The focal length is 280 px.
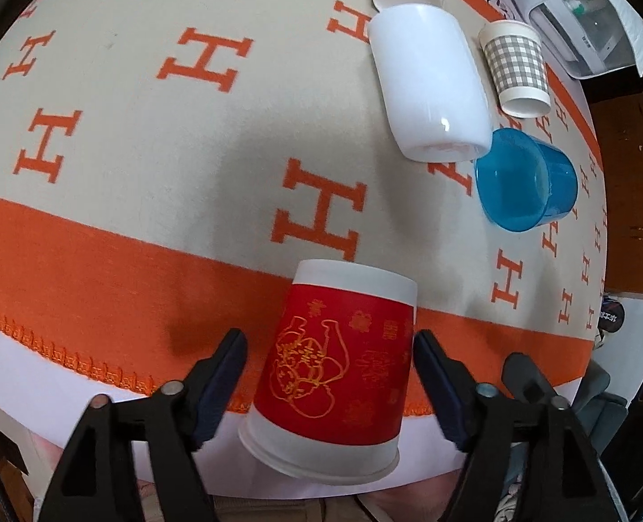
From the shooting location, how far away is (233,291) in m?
0.126

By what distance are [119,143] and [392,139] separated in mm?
155

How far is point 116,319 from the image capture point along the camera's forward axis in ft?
0.346

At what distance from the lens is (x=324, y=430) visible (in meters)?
0.078

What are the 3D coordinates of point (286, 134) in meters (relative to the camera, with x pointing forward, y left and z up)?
(0.132, 0.018, 0.065)

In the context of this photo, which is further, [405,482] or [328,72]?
[405,482]

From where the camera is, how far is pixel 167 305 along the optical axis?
0.115 m

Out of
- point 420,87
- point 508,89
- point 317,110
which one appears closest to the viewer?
point 420,87

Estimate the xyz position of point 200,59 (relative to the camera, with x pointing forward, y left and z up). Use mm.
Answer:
(113, 68, 113)

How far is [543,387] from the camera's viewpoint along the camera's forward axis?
0.293 ft

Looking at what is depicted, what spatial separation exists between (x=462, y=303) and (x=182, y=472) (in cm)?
18.7

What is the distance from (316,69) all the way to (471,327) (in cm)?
20.5

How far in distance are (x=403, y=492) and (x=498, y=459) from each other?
0.671 feet

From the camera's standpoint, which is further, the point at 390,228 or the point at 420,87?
the point at 390,228

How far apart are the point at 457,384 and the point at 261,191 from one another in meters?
0.117

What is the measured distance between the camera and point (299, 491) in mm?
141

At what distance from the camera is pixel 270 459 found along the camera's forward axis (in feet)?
0.252

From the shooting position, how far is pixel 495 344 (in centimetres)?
19.2

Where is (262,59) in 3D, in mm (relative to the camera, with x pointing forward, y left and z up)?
(125, 34, 116)

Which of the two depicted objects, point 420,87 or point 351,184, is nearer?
point 420,87

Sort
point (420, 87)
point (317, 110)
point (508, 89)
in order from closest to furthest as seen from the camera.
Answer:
1. point (420, 87)
2. point (317, 110)
3. point (508, 89)

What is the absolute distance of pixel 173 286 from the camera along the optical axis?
11.6cm

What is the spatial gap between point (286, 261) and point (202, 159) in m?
0.066
